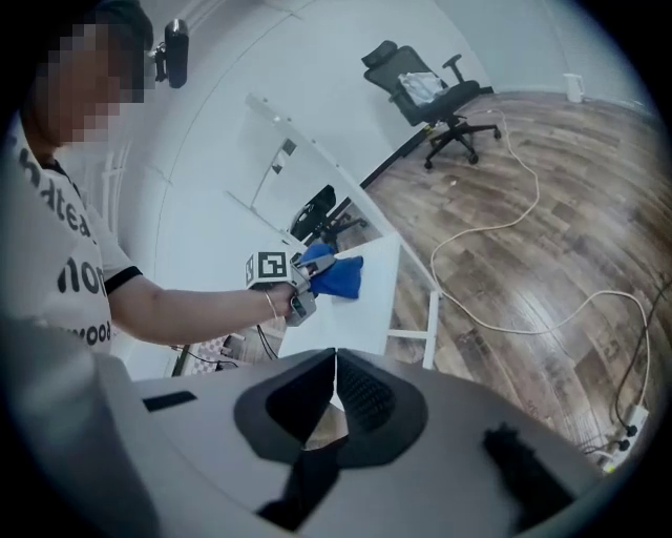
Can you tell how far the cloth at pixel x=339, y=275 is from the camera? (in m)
0.37 meters.
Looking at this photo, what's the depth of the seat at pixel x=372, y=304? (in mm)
The depth is 316 millimeters.
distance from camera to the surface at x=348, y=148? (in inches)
It's roughly 61 inches from the lens.
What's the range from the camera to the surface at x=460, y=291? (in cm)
The depth is 55 centimeters.
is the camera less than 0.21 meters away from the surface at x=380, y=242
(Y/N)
N
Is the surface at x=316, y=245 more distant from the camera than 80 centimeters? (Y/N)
N
